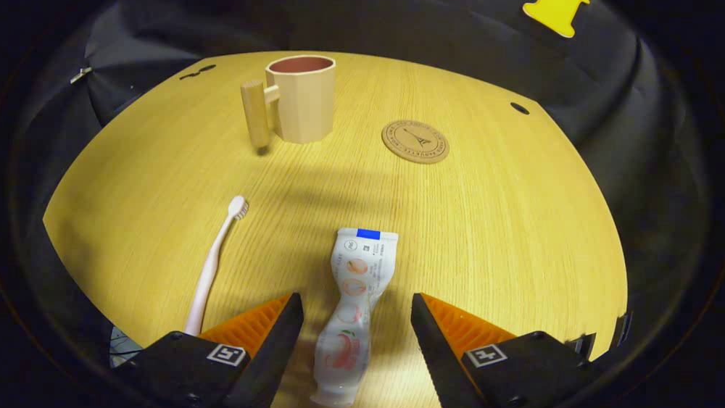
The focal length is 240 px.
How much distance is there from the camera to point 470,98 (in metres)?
0.42

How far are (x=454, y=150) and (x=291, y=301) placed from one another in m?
0.29

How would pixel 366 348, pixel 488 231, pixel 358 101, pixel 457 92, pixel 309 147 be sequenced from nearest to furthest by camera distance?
pixel 366 348
pixel 488 231
pixel 309 147
pixel 358 101
pixel 457 92

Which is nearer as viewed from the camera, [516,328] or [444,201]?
[516,328]

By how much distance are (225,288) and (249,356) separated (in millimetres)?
115

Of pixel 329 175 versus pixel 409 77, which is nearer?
pixel 329 175

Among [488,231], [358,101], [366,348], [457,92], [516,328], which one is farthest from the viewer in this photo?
[457,92]

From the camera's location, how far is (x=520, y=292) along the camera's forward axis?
0.592 feet

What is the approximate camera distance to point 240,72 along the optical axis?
40.9cm

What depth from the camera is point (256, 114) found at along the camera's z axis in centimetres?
19.6

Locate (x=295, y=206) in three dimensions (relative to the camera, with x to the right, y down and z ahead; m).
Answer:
(-0.065, 0.003, 0.218)

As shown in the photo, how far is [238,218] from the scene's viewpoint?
0.20 meters

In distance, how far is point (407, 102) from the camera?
0.37 metres

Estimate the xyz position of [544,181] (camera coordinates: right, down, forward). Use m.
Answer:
(0.287, -0.037, 0.284)

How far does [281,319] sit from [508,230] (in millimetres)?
243

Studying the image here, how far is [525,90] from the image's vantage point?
1.615 ft

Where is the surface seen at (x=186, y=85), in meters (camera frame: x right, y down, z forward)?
(-0.440, -0.334, 0.383)

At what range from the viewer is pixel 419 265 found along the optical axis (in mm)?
195

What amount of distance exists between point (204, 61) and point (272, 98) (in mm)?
633

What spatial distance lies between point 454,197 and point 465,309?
136 millimetres

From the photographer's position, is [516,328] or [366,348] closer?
[366,348]

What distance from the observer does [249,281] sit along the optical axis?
0.17m

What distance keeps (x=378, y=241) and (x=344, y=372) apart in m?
0.11
